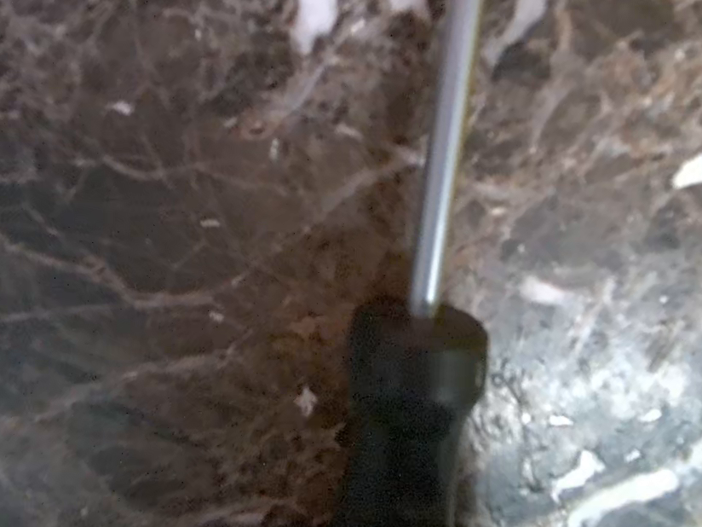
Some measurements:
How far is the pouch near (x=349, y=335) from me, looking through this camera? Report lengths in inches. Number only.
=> Not in view.
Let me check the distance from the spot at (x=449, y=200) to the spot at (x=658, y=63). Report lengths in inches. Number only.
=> 1.5
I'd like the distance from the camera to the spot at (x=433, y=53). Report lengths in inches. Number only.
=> 3.3
